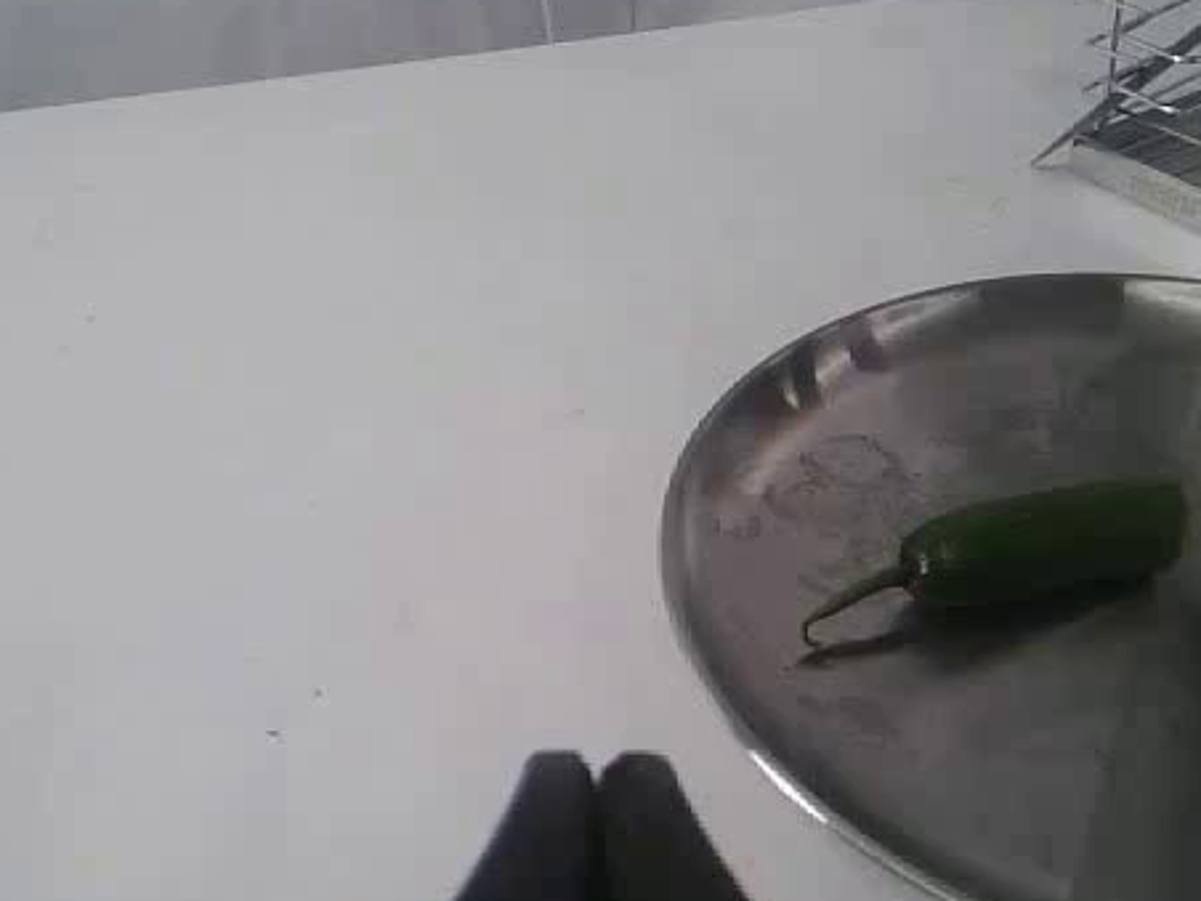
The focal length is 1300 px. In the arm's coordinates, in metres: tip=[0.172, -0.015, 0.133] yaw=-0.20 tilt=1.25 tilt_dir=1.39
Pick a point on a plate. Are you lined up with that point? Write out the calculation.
Plate: at (1173, 777)
Going straight down, the gripper lands: below the picture
Error right in the picture ≈ 0.123 m
Error up in the picture ≈ 0.115 m
Picture right, in the arm's axes = (cos(yaw), sin(yaw)) = (cos(-0.20), sin(-0.20)) = (0.980, -0.199)
Picture up, in the arm's axes = (-sin(yaw), cos(yaw)) = (0.199, 0.980)
Move = error right × picture right + error up × picture up = 0.123 × (0.980, -0.199) + 0.115 × (0.199, 0.980) = (0.143, 0.088) m
New position = tip + move = (0.172, -0.015) + (0.143, 0.088) = (0.315, 0.073) m
Distance to move = √(0.143² + 0.088²) = 0.168 m
Lined up (within 0.02 m)? 0.168 ≥ 0.02, so no
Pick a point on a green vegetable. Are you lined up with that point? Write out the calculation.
Green vegetable: at (1111, 530)
Going straight down, the gripper lands: below the picture
Error right in the picture ≈ 0.127 m
Error up in the picture ≈ 0.180 m
Picture right, in the arm's axes = (cos(yaw), sin(yaw)) = (cos(-0.20), sin(-0.20)) = (0.980, -0.199)
Picture up, in the arm's axes = (-sin(yaw), cos(yaw)) = (0.199, 0.980)
Move = error right × picture right + error up × picture up = 0.127 × (0.980, -0.199) + 0.180 × (0.199, 0.980) = (0.160, 0.151) m
New position = tip + move = (0.172, -0.015) + (0.160, 0.151) = (0.332, 0.136) m
Distance to move = √(0.160² + 0.151²) = 0.220 m
Lined up (within 0.02 m)? 0.220 ≥ 0.02, so no
